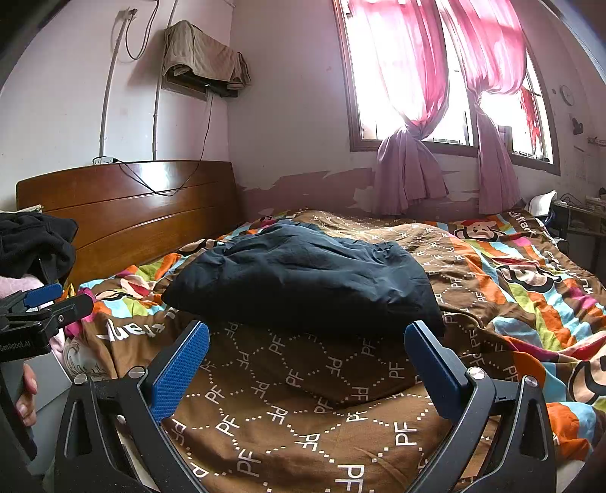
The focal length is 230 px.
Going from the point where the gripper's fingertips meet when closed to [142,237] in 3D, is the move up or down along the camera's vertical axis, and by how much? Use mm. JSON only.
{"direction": "up", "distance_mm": 118}

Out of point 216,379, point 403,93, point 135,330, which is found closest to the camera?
point 216,379

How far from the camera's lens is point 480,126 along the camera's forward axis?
108.7cm

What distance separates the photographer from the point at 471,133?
1160 mm

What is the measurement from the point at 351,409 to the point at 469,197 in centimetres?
156.6

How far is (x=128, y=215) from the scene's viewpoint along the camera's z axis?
2.674ft

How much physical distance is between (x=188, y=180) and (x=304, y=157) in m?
0.80

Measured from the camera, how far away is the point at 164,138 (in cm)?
105.1

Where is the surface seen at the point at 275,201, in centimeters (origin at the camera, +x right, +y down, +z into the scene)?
(-23.1, -38.9, 169.4)

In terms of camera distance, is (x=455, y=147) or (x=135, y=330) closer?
(x=135, y=330)

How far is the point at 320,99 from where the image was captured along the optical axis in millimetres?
1380

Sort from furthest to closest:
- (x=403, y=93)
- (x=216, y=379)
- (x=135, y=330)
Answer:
(x=403, y=93) → (x=135, y=330) → (x=216, y=379)

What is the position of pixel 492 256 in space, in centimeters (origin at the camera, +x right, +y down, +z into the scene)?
(76.7, 0.9, 74.6)

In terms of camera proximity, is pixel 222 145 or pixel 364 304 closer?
pixel 364 304

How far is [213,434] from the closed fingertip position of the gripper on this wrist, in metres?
0.22

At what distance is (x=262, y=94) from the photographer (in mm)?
1465

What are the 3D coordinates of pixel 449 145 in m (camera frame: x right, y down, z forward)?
(0.946, -0.729, 1.228)

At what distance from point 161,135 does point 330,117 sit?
3.567 feet

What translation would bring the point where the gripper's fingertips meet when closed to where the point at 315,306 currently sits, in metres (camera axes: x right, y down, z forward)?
(0.012, 0.043, 0.228)

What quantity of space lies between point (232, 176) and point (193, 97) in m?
0.69

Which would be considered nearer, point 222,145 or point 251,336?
point 251,336

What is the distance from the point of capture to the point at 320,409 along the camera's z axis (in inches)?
11.00

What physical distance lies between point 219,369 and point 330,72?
1.78 meters

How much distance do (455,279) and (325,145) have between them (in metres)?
1.32

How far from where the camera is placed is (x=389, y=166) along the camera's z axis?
52.18 inches

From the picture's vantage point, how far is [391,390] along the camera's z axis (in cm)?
28.4

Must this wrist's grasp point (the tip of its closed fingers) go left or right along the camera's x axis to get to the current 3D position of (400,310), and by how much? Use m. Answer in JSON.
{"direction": "right", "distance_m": 0.143}
